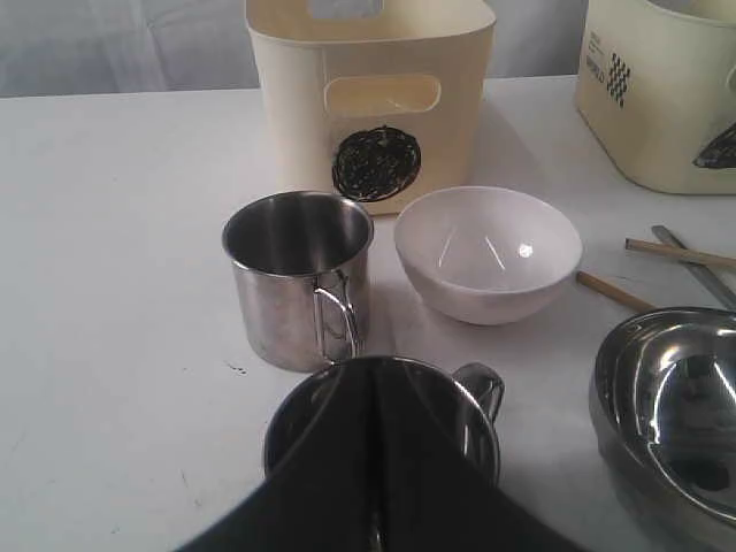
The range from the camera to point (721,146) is 18 inches.
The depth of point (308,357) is 12 inches.
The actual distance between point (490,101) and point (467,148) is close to 10 inches.
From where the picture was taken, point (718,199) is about 19 inches away.
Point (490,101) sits 26 inches from the camera.
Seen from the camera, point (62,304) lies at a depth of 15 inches.
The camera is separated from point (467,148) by 17 inches.
